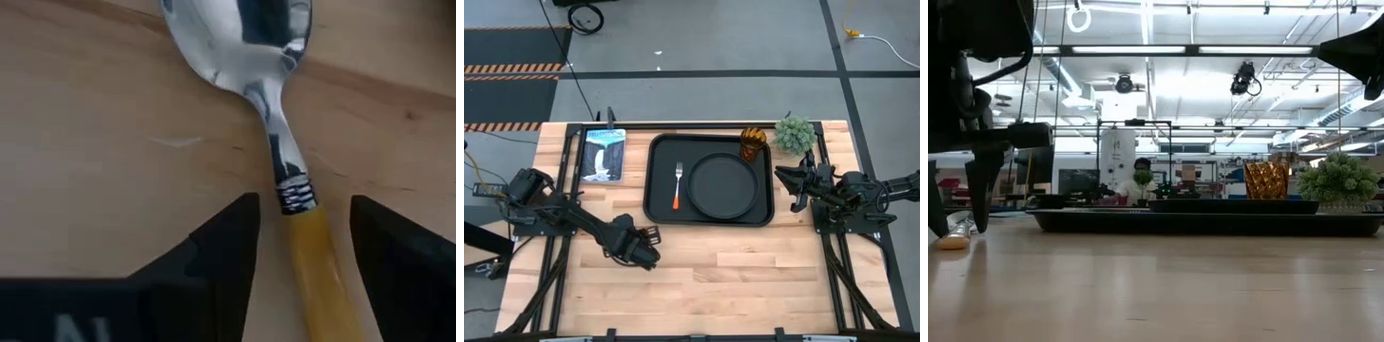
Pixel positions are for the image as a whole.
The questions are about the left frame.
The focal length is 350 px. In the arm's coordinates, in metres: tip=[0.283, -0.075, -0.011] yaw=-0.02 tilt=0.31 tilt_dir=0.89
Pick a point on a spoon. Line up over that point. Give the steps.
Spoon: at (276, 117)
Spot straight below the gripper: (308, 213)
Error right in the image ≈ -0.011 m
Error up in the image ≈ 0.030 m
Image right, in the arm's axes = (cos(yaw), sin(yaw)) = (cos(-0.02), sin(-0.02)) = (1.000, -0.020)
Image up, in the arm's axes = (-sin(yaw), cos(yaw)) = (0.020, 1.000)
Move = error right · image right + error up · image up = -0.011 · (1.000, -0.020) + 0.030 · (0.020, 1.000) = (-0.010, 0.030) m
Target = tip + move = (0.283, -0.075) + (-0.010, 0.030) = (0.273, -0.045) m
Length of the move = √((-0.010)² + 0.030²) = 0.032 m
Lined up before moving (within 0.02 m)? 0.032 ≥ 0.02, so no
